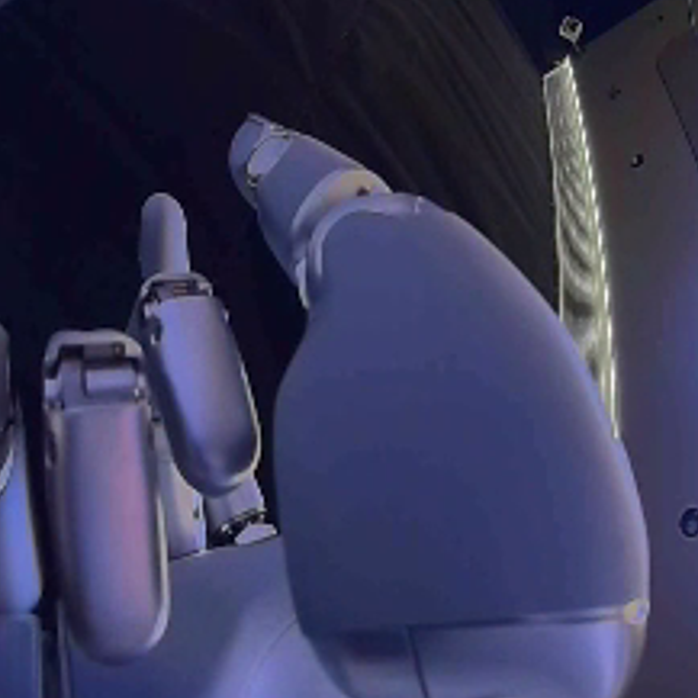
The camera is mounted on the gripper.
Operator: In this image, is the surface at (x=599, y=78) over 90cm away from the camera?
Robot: yes
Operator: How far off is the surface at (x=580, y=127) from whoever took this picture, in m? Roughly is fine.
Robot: 2.26
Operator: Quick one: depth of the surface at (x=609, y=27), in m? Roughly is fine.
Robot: 2.35
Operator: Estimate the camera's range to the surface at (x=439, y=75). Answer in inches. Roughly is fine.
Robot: 61
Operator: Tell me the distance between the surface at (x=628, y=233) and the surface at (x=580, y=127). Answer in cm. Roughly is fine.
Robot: 84
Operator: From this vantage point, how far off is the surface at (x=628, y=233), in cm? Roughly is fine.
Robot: 171
